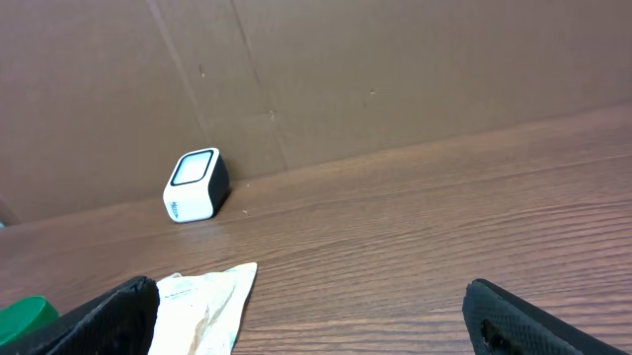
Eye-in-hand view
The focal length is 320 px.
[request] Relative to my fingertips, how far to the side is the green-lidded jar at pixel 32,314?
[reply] 262 mm to the left.
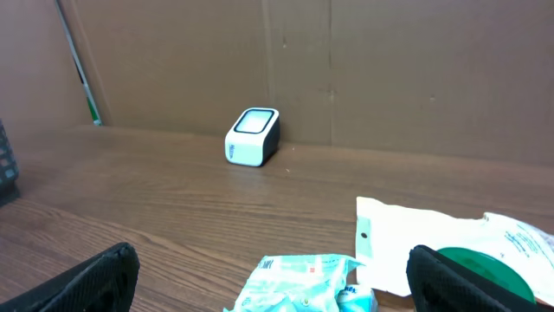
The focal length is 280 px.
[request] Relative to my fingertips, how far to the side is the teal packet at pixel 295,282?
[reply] 19 mm to the right.
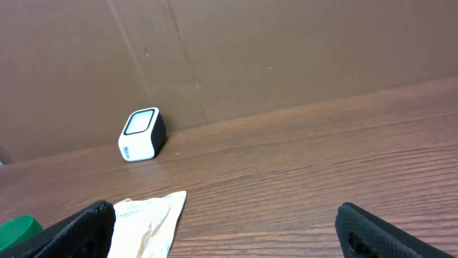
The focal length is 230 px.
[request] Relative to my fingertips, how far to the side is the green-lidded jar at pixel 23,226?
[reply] 268 mm to the left.
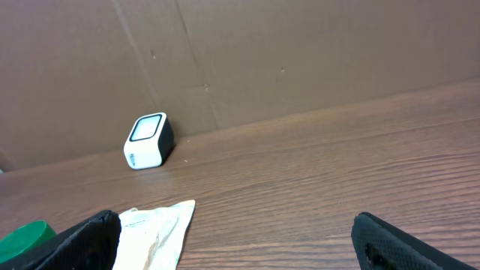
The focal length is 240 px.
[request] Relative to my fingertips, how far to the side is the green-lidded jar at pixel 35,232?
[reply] 254 mm to the left.
